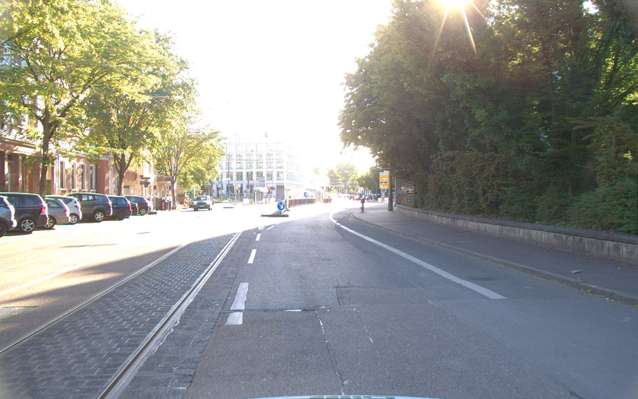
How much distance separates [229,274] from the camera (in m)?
10.8

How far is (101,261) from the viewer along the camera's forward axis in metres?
13.2

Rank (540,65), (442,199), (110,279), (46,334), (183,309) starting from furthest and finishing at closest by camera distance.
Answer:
(442,199) > (540,65) > (110,279) > (183,309) > (46,334)

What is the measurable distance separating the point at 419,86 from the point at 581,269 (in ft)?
31.3

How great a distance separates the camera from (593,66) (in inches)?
641

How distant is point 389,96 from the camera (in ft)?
86.4

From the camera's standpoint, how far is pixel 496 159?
2034cm

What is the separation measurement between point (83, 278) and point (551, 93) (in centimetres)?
1422

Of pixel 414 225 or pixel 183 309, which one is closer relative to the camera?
pixel 183 309

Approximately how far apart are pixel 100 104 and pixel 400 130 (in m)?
20.7

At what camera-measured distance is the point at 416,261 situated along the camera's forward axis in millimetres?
12943

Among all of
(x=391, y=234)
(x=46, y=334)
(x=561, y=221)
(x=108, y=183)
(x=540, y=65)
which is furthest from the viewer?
(x=108, y=183)

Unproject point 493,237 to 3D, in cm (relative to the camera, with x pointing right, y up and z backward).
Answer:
(575, -133, -1817)

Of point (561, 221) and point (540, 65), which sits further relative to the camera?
point (561, 221)

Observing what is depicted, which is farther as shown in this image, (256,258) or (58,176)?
(58,176)

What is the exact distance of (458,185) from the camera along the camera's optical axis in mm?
25658

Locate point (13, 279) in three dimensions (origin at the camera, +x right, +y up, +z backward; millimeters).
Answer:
(-6017, -1541, -10383)

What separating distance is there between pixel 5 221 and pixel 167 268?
12.5 meters

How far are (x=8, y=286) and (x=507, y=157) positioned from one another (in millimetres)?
14249

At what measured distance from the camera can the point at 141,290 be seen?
895cm

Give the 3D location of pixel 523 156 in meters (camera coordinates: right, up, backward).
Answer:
(6.31, 1.19, -16.99)

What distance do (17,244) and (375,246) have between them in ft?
42.3

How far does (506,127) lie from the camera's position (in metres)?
16.3
